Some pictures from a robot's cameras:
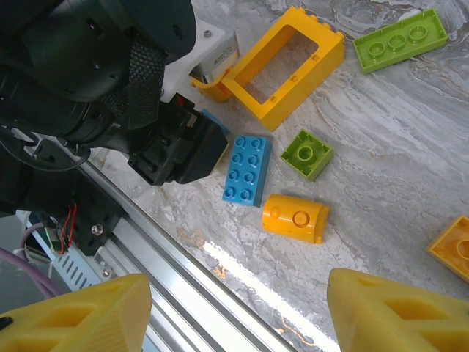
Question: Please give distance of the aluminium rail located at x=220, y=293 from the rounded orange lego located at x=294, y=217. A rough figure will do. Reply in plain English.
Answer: Best guess: 4 in.

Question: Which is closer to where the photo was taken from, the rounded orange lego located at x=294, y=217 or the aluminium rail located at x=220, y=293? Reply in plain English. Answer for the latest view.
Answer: The rounded orange lego is closer.

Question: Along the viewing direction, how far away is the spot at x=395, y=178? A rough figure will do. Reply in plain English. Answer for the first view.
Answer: I'd estimate 9 in.

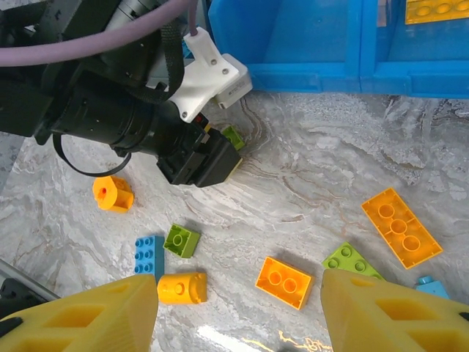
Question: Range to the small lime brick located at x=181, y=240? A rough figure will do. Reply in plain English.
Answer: It's about 13 in away.

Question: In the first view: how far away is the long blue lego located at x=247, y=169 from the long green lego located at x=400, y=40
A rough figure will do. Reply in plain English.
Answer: ~7 in

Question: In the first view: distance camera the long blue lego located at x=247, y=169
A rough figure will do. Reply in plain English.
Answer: Looks like 10 in.

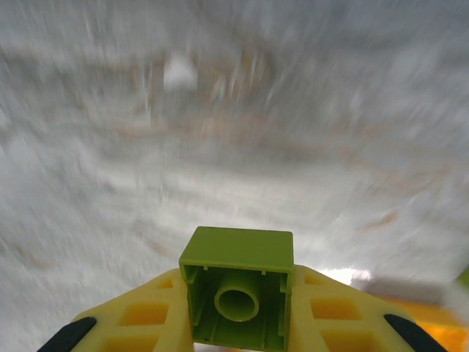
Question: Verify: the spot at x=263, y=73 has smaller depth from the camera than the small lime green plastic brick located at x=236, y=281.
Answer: No

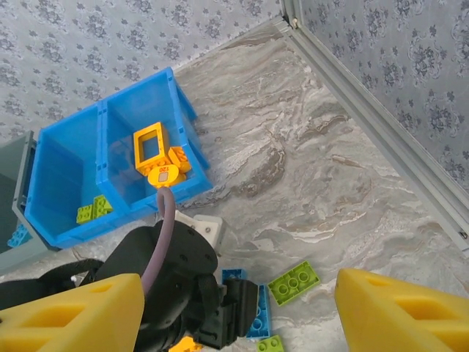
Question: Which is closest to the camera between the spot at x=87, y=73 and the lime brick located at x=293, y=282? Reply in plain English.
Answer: The lime brick located at x=293, y=282, it seems.

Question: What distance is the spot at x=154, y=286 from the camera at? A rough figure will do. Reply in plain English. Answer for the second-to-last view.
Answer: The camera is 3 in from the spot at x=154, y=286.

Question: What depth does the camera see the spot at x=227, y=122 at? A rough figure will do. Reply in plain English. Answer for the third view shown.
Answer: Looks like 7 in.

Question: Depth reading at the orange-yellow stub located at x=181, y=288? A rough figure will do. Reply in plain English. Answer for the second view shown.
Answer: The depth is 12 in.

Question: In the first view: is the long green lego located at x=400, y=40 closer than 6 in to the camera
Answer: No

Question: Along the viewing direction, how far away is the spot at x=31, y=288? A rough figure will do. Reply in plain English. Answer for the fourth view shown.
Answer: Close to 7 in.

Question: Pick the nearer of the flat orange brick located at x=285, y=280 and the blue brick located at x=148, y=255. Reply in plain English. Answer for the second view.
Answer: It looks like the flat orange brick is nearer.

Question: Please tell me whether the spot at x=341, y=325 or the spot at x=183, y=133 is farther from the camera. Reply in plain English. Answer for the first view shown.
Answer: That's the spot at x=183, y=133.

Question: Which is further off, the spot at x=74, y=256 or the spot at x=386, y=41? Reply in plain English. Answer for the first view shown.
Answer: The spot at x=74, y=256 is further.

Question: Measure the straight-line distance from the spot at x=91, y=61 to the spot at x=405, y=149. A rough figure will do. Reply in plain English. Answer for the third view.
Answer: Roughly 8 in.

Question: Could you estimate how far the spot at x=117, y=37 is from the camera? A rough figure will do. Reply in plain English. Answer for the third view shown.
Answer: I'd say 7 in.

